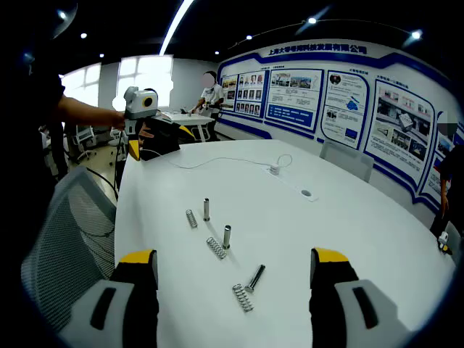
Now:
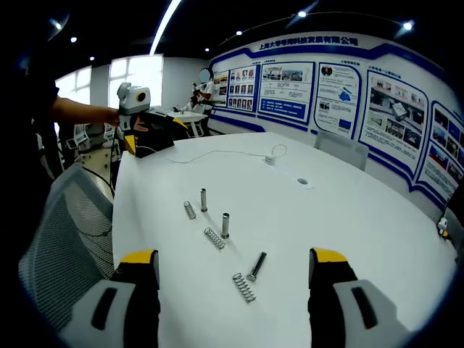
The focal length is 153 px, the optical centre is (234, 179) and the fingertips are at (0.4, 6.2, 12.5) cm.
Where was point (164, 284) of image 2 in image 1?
[163, 286]
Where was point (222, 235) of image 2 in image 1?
[223, 246]
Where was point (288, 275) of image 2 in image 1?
[285, 287]
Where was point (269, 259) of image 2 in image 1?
[267, 272]
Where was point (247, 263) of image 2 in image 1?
[246, 275]
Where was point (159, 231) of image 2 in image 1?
[160, 235]
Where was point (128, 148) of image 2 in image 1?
[132, 153]
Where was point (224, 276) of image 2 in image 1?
[223, 286]
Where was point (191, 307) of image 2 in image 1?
[189, 312]
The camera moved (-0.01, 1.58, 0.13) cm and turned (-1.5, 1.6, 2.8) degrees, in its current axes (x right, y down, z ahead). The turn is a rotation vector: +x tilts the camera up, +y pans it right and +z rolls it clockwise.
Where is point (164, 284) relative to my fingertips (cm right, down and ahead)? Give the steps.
Same point in image 1: (163, 286)
Lens distortion: too large to triangulate
Depth by eye ~ 17.9 cm
Right of the camera ~ -11.1 cm
Down from the camera ~ 16.5 cm
From the fingertips = (right, down, depth) - fingertips = (-11.1, 16.5, 17.9) - (0.4, 6.2, 12.5) = (-11.5, 10.3, 5.4) cm
Would the fingertips close on that exact spot? no
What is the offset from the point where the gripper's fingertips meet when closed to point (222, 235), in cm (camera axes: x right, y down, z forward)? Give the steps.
Same point in image 1: (223, 246)
Lens distortion: small
With the camera's turn undone = (223, 246) rotated by (1.5, -1.6, -2.8) degrees = (222, 242)
Shift in y = 242 - 235 = 7 px, too small to triangulate
Depth by eye ~ 29.0 cm
Right of the camera ~ -2.5 cm
Down from the camera ~ 11.3 cm
From the fingertips = (right, down, depth) - fingertips = (-2.5, 11.3, 29.0) - (0.4, 6.2, 12.5) = (-2.9, 5.1, 16.5) cm
Would the fingertips close on that exact spot? no
